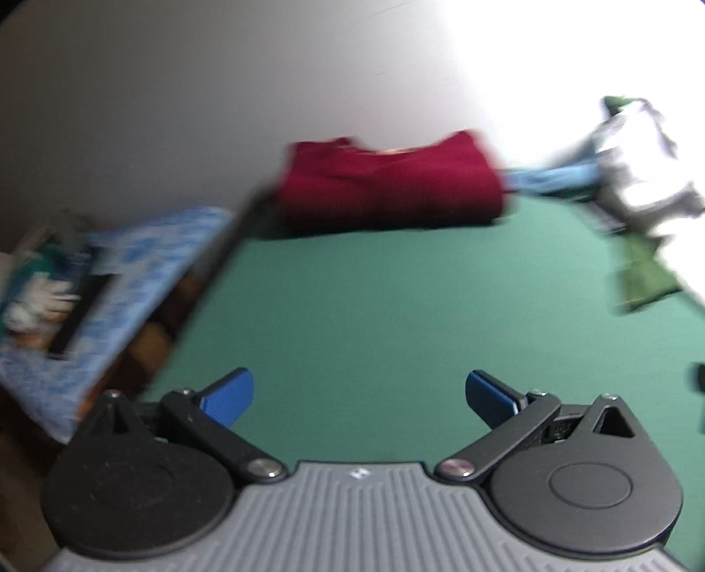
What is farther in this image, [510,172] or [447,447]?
[510,172]

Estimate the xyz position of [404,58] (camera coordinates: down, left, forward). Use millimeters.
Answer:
(-383, -68, 430)

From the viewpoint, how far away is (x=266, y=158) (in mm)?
568

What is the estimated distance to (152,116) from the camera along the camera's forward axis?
20.18 inches

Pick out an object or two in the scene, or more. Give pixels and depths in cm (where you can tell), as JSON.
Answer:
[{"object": "blue patterned cloth", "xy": [132, 282], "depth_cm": 43.9}, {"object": "phone", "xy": [76, 317]}, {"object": "green table", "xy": [397, 317], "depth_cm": 28.9}, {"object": "folded dark red sweater", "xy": [390, 183], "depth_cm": 37.5}]

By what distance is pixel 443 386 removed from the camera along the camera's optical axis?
227 millimetres

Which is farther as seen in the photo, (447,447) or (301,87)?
(301,87)

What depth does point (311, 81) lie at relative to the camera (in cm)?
47.1

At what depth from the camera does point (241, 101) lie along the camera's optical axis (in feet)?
1.634

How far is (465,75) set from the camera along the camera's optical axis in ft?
1.421

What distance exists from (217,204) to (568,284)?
0.657 m

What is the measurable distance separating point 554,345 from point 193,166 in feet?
2.282

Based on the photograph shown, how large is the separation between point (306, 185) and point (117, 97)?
0.565 meters

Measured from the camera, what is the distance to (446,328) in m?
0.270

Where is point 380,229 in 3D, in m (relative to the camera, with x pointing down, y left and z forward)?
(-0.081, -0.022, 0.411)

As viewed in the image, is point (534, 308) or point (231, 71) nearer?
point (534, 308)

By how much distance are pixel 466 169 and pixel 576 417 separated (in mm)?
354

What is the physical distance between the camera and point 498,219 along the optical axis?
39.4 centimetres
